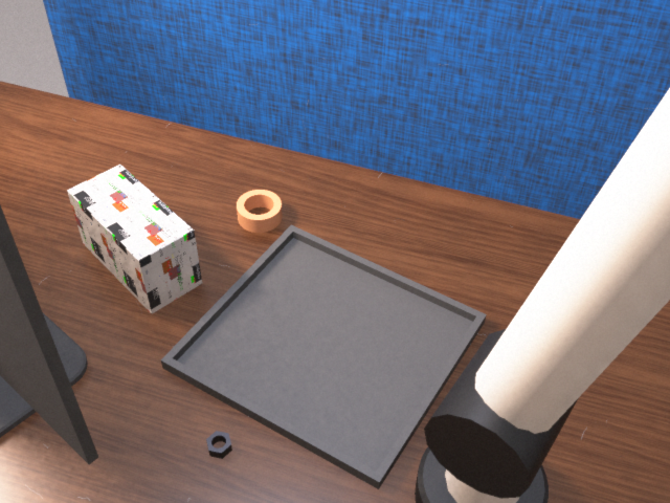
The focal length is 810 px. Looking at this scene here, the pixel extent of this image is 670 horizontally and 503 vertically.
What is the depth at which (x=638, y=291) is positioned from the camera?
39.7cm

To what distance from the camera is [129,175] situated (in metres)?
0.827

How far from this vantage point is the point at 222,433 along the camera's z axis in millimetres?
701

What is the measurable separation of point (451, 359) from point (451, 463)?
189 mm

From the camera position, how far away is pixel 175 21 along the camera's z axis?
122.5 cm

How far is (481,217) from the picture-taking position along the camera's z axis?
90.3 centimetres

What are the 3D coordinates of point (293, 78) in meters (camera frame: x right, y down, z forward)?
(-0.062, -0.260, 1.224)

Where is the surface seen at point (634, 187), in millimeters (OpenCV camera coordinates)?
(137, -29, 366)

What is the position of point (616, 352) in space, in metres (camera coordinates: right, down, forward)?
(0.159, 0.057, 0.452)

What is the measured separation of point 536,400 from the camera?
1.624ft

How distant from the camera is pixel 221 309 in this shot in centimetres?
79.7

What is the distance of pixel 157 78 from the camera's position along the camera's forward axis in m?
1.316

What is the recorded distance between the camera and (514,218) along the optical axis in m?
0.902

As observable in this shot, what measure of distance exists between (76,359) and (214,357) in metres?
0.123

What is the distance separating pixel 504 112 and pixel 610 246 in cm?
78.1
